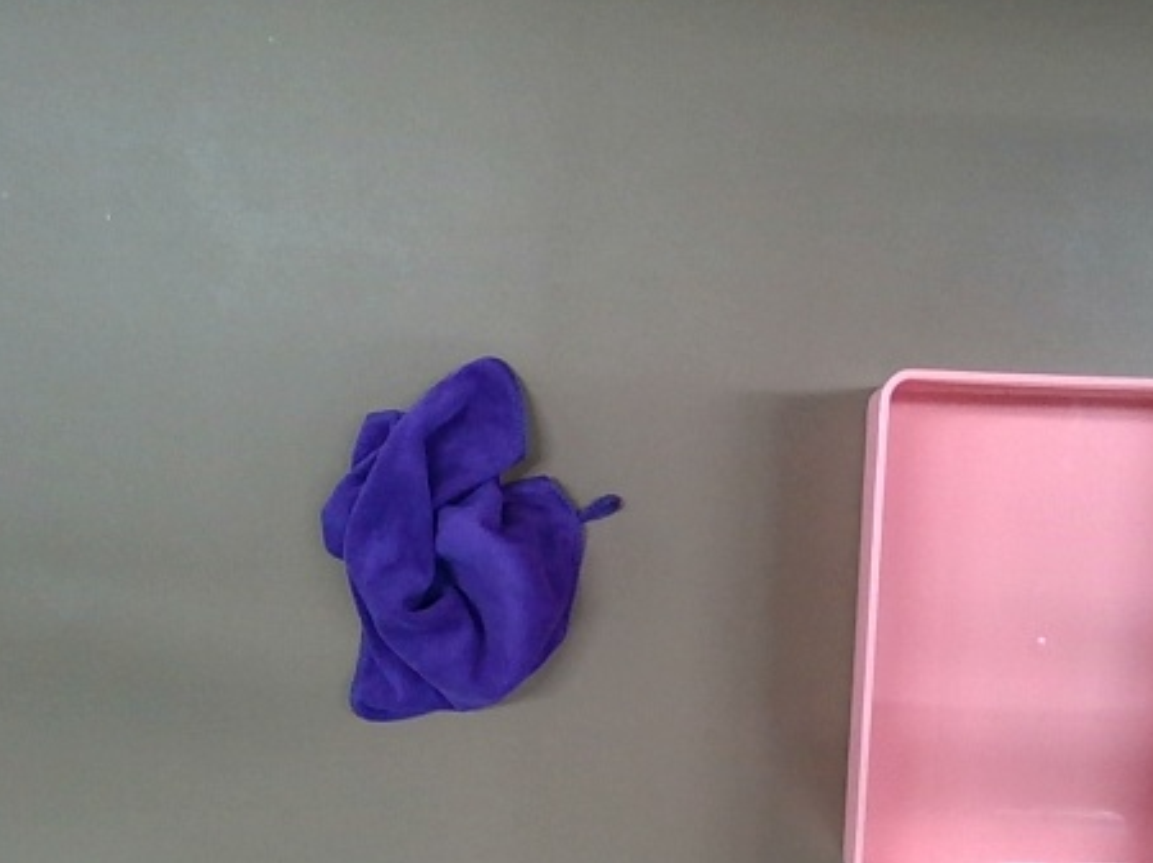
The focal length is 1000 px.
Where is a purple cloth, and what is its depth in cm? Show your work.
Pixel: (462, 559)
Opposite edges: (448, 379), (500, 700)
Size in pixels = sqrt((500 - 448)^2 + (700 - 379)^2) = 325 px
Actual size: about 18.5 cm
Depth = focal length * actual size / size in pixels = 1000 * 18.5 / 325 = 56.9 cm
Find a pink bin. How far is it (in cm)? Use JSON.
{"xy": [1100, 605], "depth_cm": 59.8}
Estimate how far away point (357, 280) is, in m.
0.56
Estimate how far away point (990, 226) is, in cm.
55.3
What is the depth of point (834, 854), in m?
0.63
